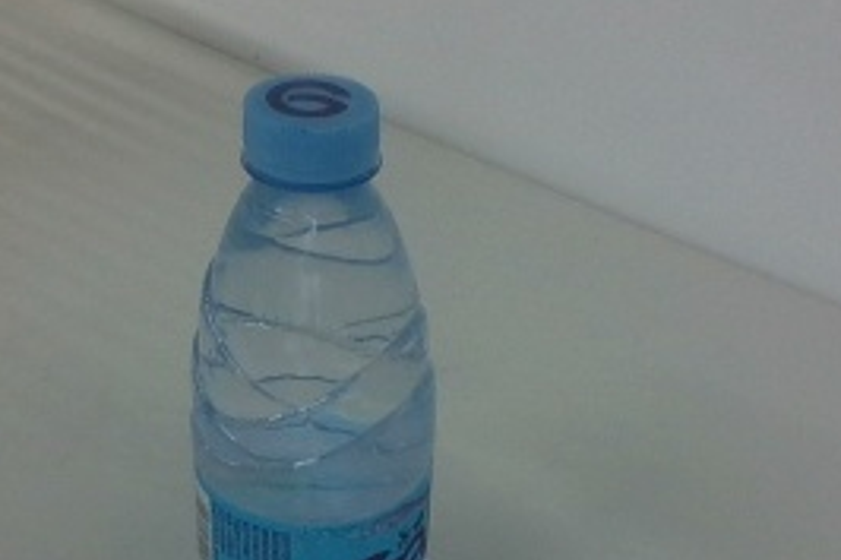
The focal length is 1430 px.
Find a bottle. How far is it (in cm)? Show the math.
Pixel: (311, 378)
Opposite edges: (191, 374), (434, 374)
Span in pixels = 434 - 191 = 243 px
Actual span ≈ 6.2 cm
Distance from the camera = focal length · actual span / span in pixels = 1430 · 6.2 / 243 = 36.5 cm
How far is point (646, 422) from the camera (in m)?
0.51
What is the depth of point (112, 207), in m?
0.61
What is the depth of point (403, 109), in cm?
68.1
